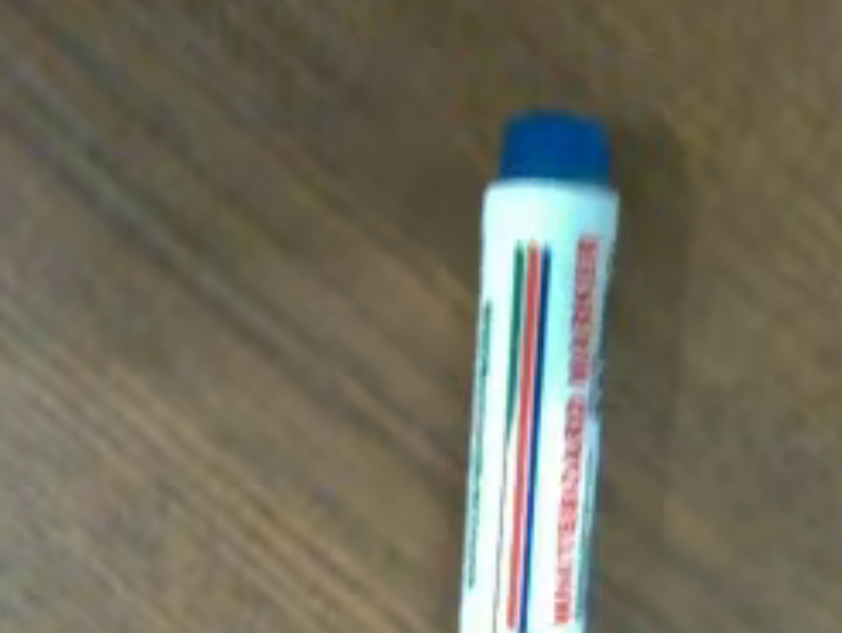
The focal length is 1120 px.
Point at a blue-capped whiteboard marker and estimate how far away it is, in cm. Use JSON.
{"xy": [549, 200], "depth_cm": 12.6}
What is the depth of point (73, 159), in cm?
13.6
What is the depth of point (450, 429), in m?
0.142
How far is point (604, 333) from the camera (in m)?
0.131
